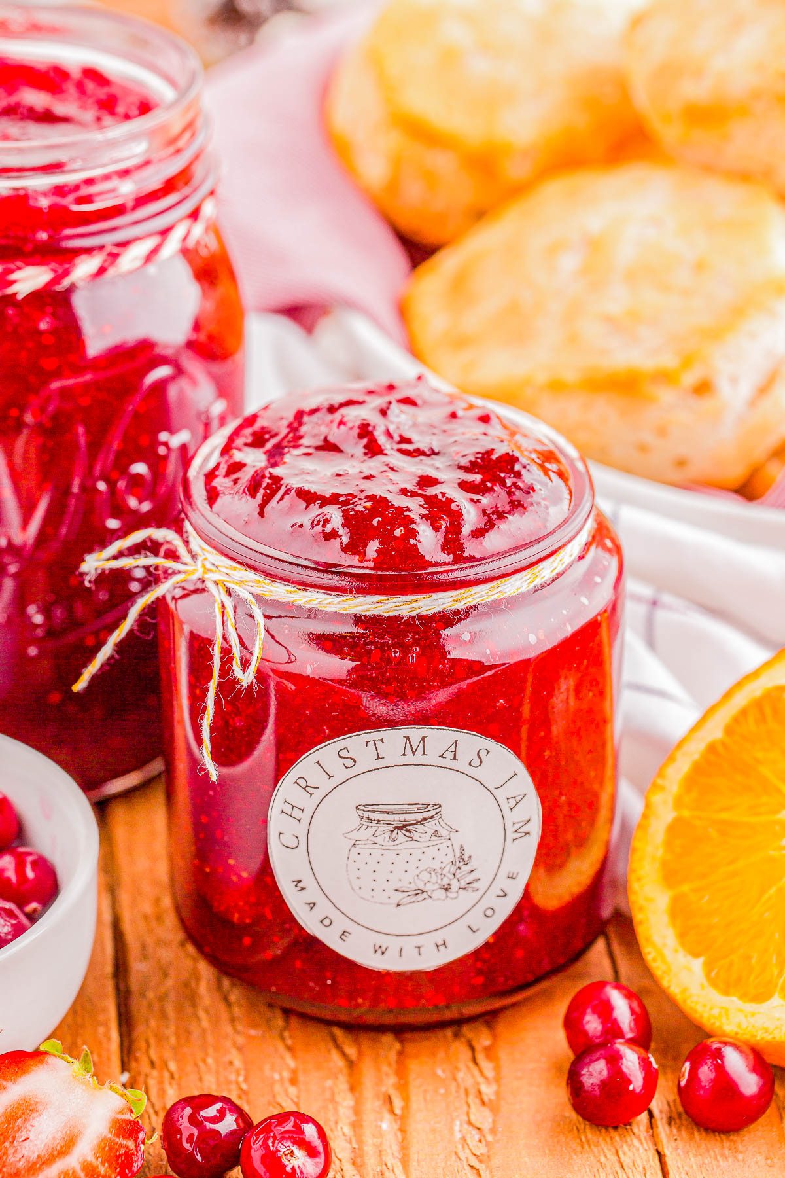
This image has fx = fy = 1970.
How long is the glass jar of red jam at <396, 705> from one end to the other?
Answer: Approx. 10.3 cm.
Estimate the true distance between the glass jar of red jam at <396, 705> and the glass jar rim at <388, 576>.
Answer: Approx. 2.1 cm.
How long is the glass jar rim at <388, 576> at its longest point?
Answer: Approx. 6.1 cm.
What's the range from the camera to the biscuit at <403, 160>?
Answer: Approx. 45.4 cm.
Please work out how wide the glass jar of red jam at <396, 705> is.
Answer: Approx. 7.2 cm.
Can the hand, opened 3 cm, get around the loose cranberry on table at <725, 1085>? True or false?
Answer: True.
